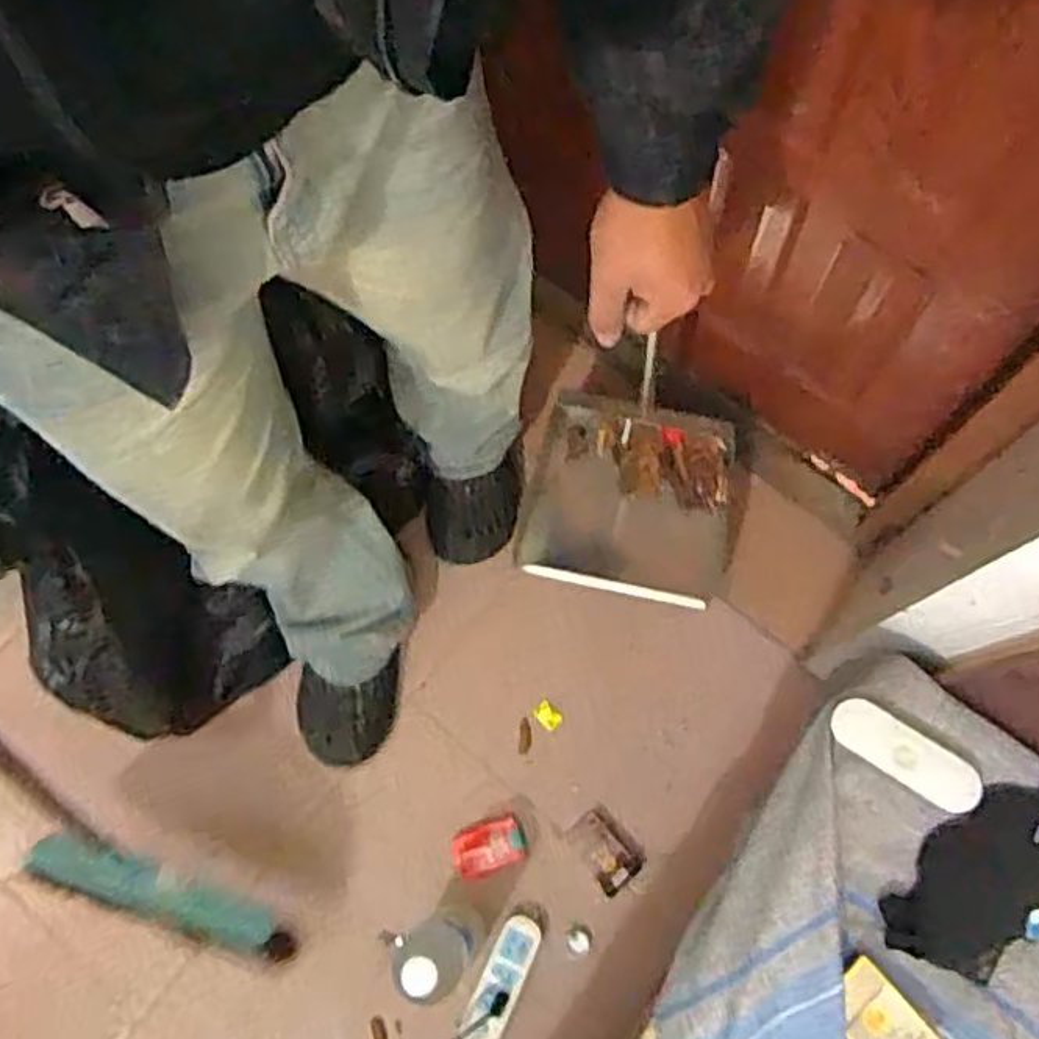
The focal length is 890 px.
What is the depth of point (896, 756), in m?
0.769
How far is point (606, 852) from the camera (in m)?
1.151
